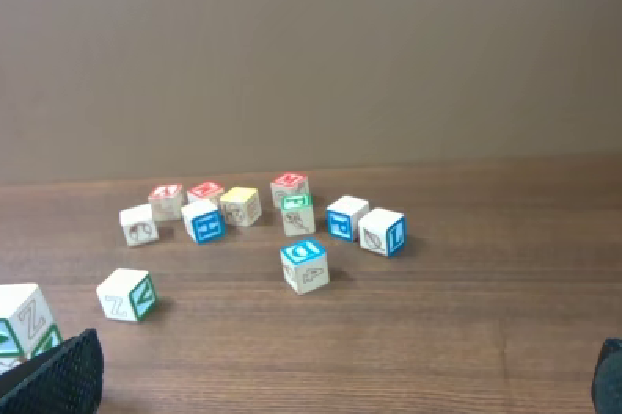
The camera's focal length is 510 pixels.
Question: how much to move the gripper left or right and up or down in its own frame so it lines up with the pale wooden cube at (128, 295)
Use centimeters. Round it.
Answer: 17 centimeters to the left, then 18 centimeters down

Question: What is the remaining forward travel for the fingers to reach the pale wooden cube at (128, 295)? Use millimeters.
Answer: 250 millimeters

